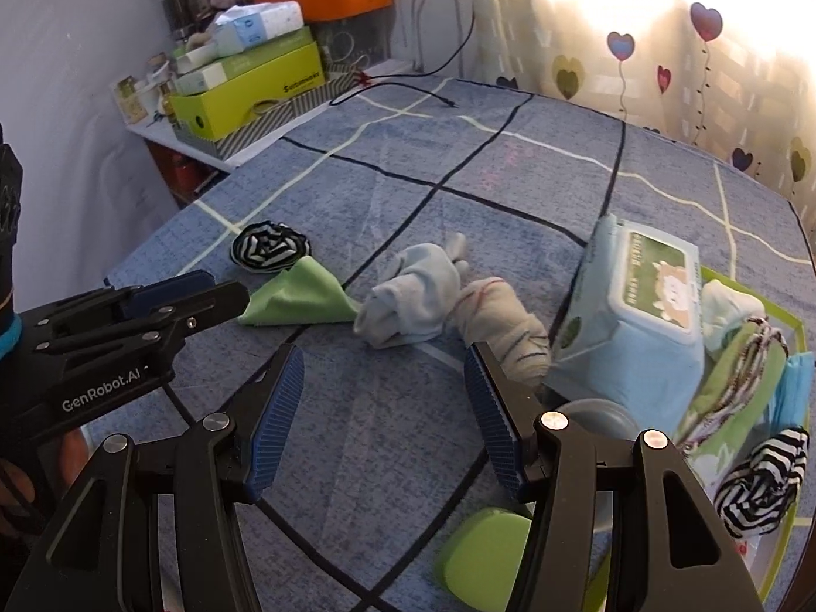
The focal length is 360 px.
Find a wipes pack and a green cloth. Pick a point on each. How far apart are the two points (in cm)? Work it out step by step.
Wipes pack: pixel (628, 344), depth ≈ 15.7 cm
Green cloth: pixel (306, 293), depth ≈ 27.0 cm
Offset across the image ≈ 19.1 cm
Depth offset = 27.0 - 15.7 = 11.3 cm
Distance = √(offset across the image² + depth offset²) = √(19.1² + 11.3²) = 22.2 cm
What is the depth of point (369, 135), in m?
0.468
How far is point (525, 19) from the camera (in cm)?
46.8
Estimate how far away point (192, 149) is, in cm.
57.7
